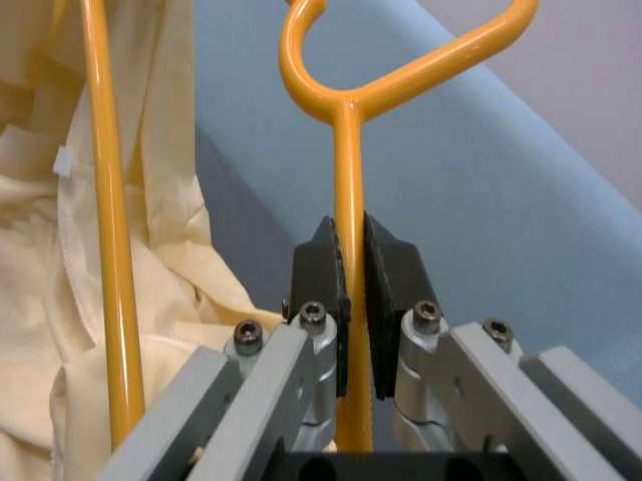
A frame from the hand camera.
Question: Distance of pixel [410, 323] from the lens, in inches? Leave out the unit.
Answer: 3.4

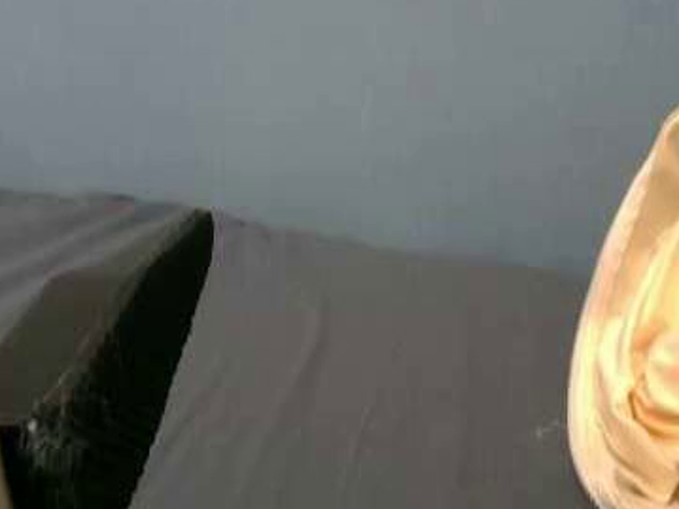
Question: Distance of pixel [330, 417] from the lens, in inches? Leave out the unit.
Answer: 17.9

